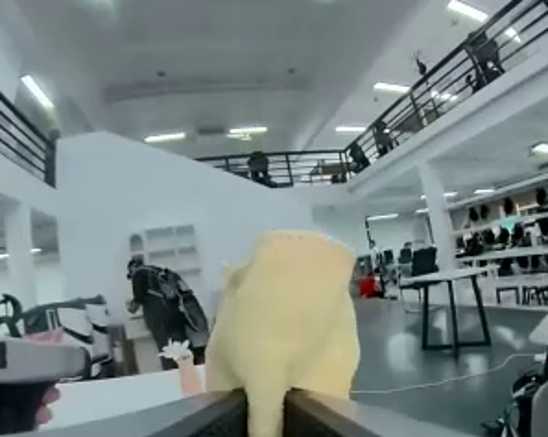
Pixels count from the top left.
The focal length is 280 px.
I want to know how far the yellow cloth is from the camera. Give it in m. Answer in JSON. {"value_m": 0.10}
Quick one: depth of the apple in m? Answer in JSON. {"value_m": null}
Depth to the spot at (469, 290), please. Give it in m. Answer in JSON. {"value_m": 3.79}
